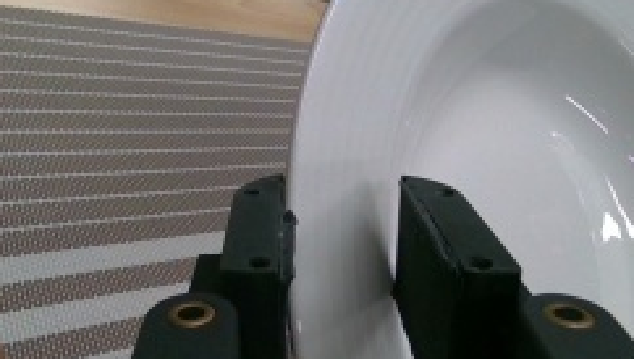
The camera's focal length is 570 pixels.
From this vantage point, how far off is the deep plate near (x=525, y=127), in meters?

Approx. 0.173 meters

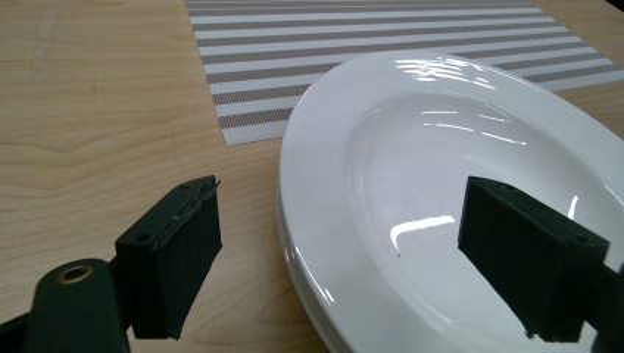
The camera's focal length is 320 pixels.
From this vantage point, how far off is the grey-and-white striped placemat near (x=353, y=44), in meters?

Approx. 0.294 meters

